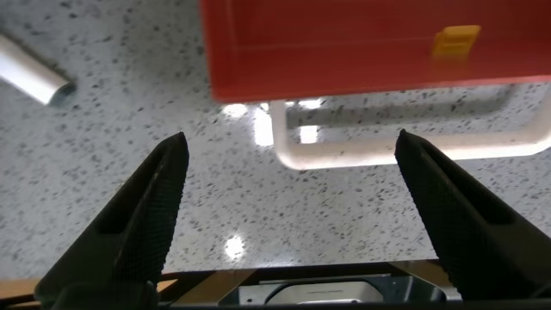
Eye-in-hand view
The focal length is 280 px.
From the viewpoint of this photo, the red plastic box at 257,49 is 14.2 centimeters away.
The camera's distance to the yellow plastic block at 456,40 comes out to 10.9 centimeters.
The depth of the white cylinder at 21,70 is 12.9 centimeters.
